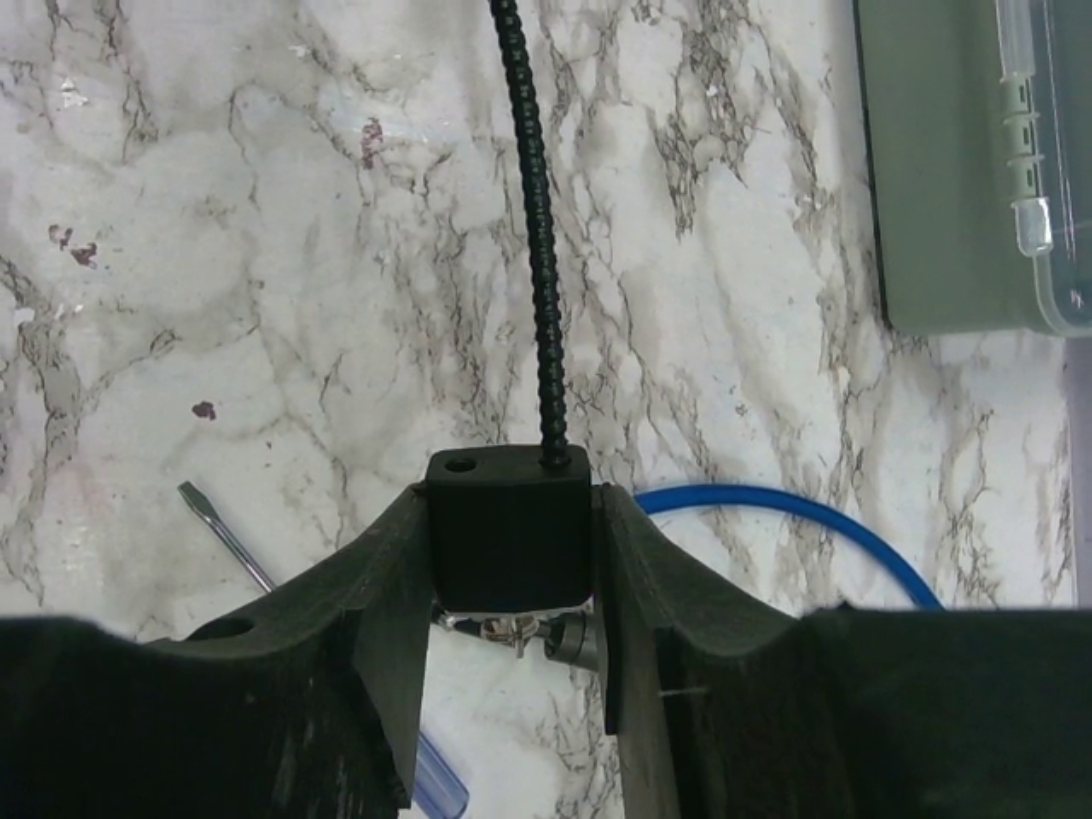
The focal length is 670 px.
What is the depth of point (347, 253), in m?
0.31
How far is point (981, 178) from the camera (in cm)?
33.8
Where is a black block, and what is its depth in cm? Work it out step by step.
Position in the image: (509, 519)
Edges: (505, 446), (516, 611)
Apparent size = √((516 − 505)² + (611 − 446)²) = 165 px
Real size ≈ 3.6 cm
Depth = focal length × real size / apparent size = 670 × 3.6 / 165 = 14.6 cm
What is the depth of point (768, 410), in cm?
39.2
